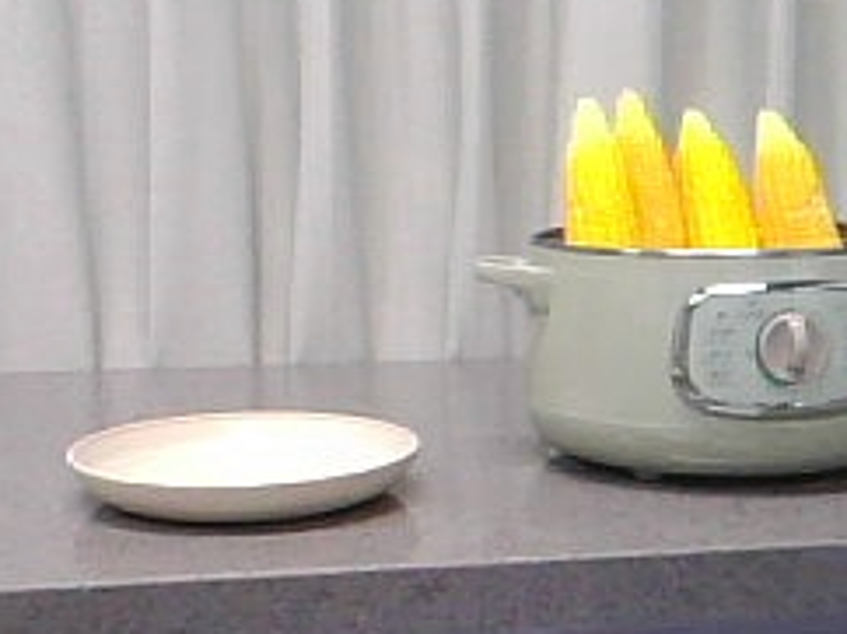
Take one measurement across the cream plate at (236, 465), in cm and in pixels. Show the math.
True size ≈ 18.8 cm
Edges: (71, 465), (407, 465)
Size in pixels = 407 - 71 = 336 px
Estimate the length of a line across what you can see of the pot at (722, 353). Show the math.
True size ≈ 12.4 cm
Edges: (720, 249), (725, 473)
Size in pixels = √((725 - 720)² + (473 - 249)²) = 224 px
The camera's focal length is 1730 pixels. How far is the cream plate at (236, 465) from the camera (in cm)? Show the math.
Depth = focal length × true size / size in pixels = 1730 × 18.8 / 336 = 96.8 cm
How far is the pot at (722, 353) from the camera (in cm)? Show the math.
Depth = focal length × true size / size in pixels = 1730 × 12.4 / 224 = 95.8 cm
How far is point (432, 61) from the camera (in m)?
1.423
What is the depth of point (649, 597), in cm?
85.5
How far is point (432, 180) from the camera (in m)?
1.444
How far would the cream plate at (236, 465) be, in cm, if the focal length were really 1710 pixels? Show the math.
Depth = focal length × true size / size in pixels = 1710 × 18.8 / 336 = 95.7 cm
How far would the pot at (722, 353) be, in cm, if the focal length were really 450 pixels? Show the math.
Depth = focal length × true size / size in pixels = 450 × 12.4 / 224 = 24.9 cm
